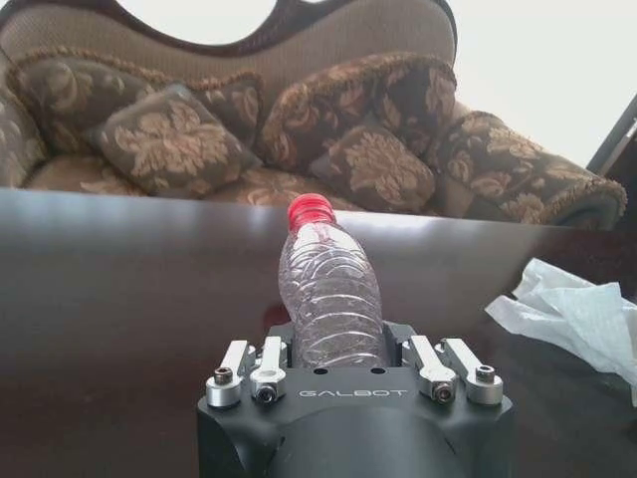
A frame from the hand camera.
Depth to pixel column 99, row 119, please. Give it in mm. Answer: 1102 mm.
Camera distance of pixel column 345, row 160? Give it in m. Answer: 1.284 m.
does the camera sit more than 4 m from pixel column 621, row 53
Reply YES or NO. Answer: NO.
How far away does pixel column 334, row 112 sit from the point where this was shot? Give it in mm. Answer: 1339 mm.
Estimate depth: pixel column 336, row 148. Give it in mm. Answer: 1312 mm.
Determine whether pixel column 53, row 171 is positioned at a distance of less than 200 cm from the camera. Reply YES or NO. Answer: YES.
